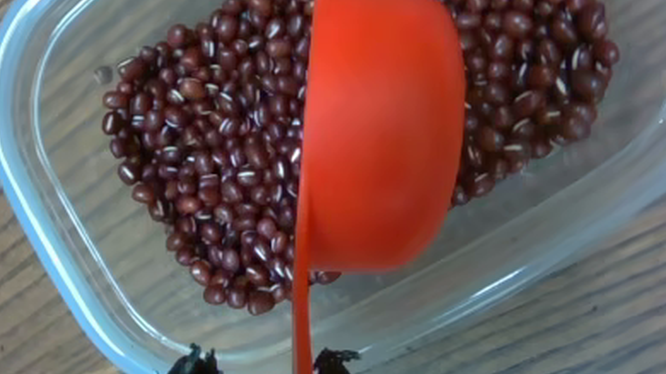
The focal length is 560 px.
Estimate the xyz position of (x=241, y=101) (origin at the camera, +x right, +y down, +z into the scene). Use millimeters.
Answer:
(-29, -27, 174)

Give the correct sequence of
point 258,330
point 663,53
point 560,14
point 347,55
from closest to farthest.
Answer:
point 347,55, point 560,14, point 663,53, point 258,330

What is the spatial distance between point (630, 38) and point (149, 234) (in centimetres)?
17.5

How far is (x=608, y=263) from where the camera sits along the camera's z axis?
186 mm

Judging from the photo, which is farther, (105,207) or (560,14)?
(105,207)

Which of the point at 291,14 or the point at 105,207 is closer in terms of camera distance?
the point at 291,14

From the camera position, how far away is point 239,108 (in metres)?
0.17

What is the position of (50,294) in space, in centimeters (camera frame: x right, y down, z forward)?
(-11.4, 4.3, 21.1)

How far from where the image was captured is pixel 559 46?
0.484 feet

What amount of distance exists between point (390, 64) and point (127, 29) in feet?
0.44

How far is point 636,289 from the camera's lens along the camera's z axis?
0.609 feet

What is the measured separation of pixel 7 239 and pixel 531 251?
0.20m

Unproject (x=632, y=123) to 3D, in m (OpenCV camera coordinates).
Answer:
(0.092, -0.020, 0.182)

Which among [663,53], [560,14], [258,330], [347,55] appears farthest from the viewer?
[258,330]

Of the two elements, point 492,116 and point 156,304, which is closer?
point 492,116

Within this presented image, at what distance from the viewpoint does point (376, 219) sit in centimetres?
11.0

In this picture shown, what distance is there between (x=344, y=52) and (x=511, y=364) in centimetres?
13.3

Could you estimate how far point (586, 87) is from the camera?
145mm

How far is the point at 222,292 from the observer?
0.16 meters

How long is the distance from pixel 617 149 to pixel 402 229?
0.10 meters

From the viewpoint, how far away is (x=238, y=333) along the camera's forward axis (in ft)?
0.67

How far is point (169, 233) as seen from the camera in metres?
0.17

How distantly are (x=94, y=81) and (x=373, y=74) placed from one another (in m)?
0.14
